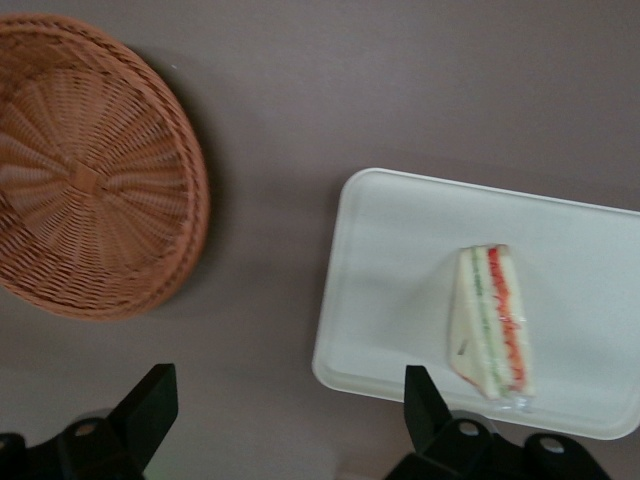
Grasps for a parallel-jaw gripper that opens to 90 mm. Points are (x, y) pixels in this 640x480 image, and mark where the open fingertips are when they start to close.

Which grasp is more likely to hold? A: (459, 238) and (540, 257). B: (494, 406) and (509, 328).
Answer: B

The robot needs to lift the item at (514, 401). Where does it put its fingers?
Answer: [[466, 383], [538, 367]]

